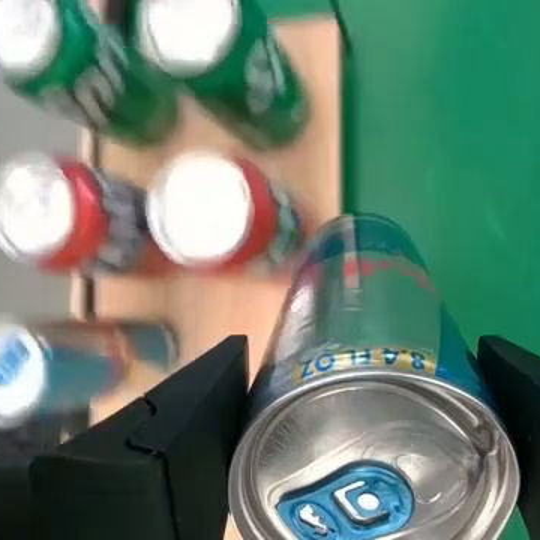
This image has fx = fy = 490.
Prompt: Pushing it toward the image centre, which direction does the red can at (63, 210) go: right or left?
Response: right

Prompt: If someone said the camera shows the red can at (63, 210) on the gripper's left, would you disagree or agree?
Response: agree

